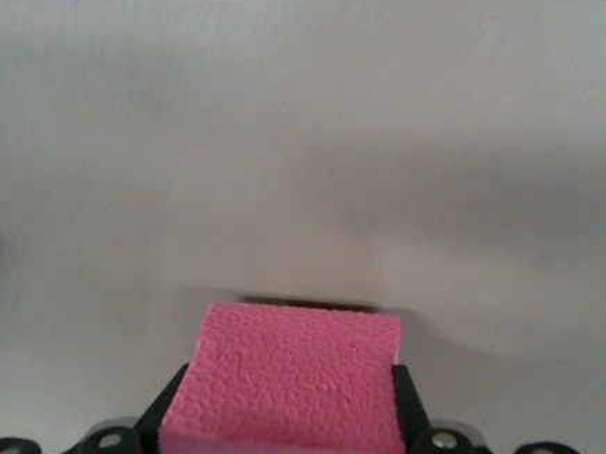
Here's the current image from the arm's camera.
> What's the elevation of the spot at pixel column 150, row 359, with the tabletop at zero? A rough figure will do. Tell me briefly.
Its height is 0cm.
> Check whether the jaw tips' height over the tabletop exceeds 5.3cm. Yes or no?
No.
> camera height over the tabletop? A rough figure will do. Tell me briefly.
It's 17cm up.
